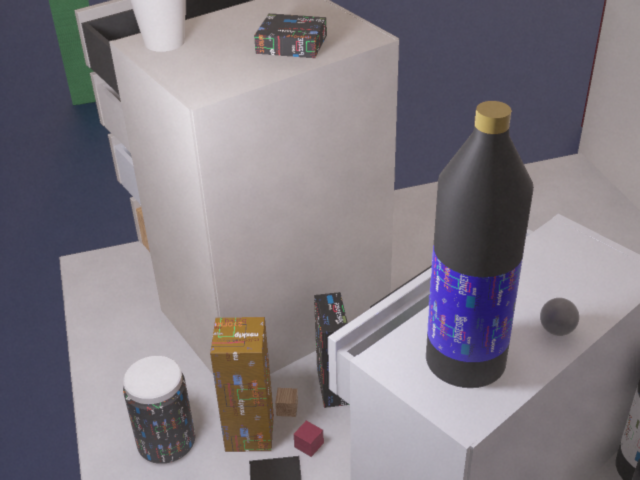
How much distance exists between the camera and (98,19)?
1307 millimetres

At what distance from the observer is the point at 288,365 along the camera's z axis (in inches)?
54.69

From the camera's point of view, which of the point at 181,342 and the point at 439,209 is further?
the point at 181,342

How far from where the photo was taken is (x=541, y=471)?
1.033 metres

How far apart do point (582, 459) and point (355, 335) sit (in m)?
0.376

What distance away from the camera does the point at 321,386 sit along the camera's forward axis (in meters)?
1.319

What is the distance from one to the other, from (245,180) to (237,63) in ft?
0.505

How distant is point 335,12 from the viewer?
124.4cm

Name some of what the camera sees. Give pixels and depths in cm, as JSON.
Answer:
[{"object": "jar", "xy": [159, 409], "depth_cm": 116.5}]

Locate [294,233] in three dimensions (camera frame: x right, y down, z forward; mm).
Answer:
(-37, -9, 1241)

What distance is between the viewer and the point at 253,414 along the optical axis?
1.203 meters

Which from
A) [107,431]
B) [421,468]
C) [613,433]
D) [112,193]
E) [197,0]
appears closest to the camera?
[421,468]

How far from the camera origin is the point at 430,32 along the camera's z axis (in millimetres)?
4007

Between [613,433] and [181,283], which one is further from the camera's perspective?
[181,283]

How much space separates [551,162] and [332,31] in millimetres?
812

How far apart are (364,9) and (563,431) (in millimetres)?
3495

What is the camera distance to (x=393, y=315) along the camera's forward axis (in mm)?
1040

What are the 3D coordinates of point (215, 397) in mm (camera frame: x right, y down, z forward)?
(-164, 247, 1339)
